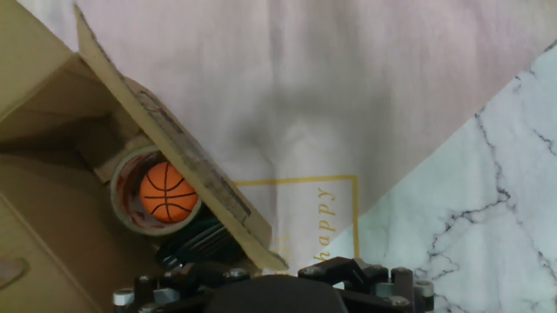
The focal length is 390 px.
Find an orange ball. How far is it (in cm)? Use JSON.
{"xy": [167, 194], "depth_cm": 35.8}
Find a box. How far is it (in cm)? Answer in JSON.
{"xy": [82, 116], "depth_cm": 36.5}
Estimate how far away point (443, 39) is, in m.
0.419
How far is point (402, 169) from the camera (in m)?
0.422
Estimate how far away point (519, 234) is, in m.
0.425
